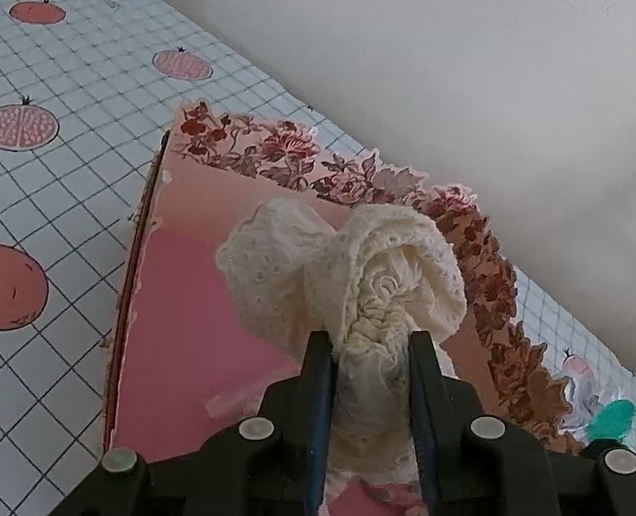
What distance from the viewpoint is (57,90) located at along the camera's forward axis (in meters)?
0.337

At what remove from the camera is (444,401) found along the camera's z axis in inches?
3.44

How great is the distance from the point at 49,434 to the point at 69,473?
0.023m

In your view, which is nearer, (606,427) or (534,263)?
(606,427)

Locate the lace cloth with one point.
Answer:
(360, 284)

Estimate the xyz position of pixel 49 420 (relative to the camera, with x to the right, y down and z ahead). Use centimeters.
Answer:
(-14.7, 8.9, 19.8)

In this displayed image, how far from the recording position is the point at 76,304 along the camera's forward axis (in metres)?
0.247

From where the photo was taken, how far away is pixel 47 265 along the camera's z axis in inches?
9.82

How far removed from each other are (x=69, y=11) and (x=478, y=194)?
572 mm

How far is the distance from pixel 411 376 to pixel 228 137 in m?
0.193

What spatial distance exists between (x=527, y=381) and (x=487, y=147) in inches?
13.91

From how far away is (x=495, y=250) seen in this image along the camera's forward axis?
0.284m

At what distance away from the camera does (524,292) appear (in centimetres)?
49.9

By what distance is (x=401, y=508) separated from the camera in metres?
0.257

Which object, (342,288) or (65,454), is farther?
(65,454)

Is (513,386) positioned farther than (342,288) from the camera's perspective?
Yes

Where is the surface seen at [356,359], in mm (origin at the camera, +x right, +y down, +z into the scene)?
(9, 25, 106)

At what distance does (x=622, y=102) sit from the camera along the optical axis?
1.330ft
